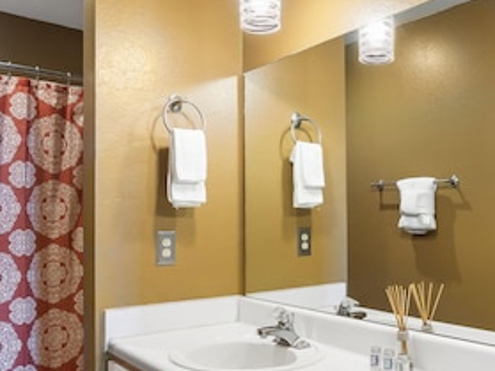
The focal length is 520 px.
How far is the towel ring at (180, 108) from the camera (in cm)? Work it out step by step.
Edge pixels: (160, 117), (205, 117)
Actual span ≈ 16.9 cm
Span in pixels = 205 - 160 = 45 px
Distance from the camera = focal length · actual span / span in pixels = 520 · 16.9 / 45 = 195.3 cm
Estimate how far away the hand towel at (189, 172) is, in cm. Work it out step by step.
Edge pixels: (188, 128), (185, 208)
Actual span ≈ 28.7 cm
Span in pixels = √((188 - 185)² + (208 - 128)²) = 80 px
Distance from the camera = focal length · actual span / span in pixels = 520 · 28.7 / 80 = 186.6 cm
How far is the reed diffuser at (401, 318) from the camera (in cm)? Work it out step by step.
Edge pixels: (393, 284), (409, 356)
Actual span ≈ 21.8 cm
Span in pixels = √((409 - 393)² + (356 - 284)²) = 74 px
Distance from the camera = focal length · actual span / span in pixels = 520 · 21.8 / 74 = 153.2 cm
